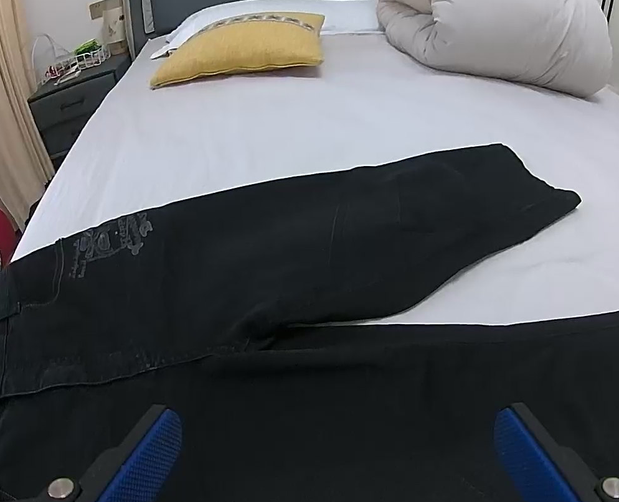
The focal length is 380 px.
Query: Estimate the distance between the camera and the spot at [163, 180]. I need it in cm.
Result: 49.9
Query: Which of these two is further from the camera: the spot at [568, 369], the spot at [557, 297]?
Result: spot at [557, 297]
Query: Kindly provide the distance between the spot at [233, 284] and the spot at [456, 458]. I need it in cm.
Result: 22.5
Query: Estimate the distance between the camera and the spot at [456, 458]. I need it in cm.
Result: 21.3
